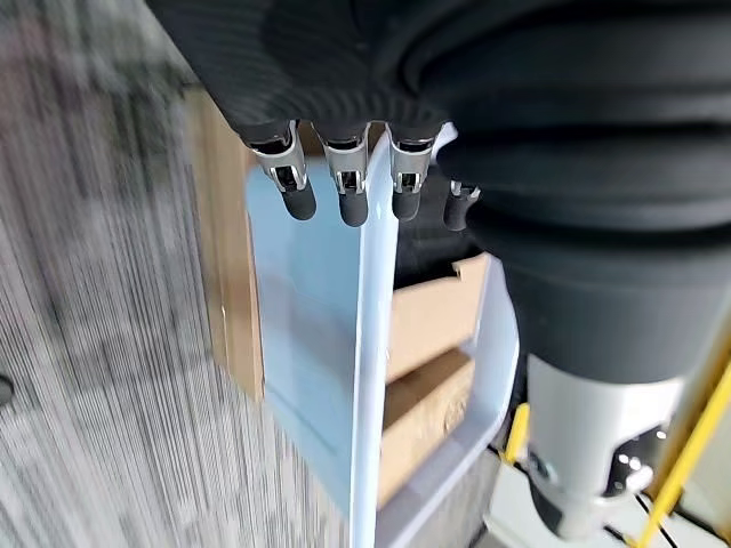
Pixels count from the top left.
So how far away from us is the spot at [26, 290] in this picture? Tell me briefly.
Roughly 0.443 m from the viewpoint.
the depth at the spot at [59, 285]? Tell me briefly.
I'd say 0.465 m.
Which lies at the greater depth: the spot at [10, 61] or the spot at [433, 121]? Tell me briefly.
That would be the spot at [10, 61].
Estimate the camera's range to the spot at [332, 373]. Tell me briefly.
Roughly 0.364 m from the viewpoint.
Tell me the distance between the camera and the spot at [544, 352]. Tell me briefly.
Its depth is about 0.066 m.
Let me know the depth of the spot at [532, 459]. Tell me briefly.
0.081 m, roughly.
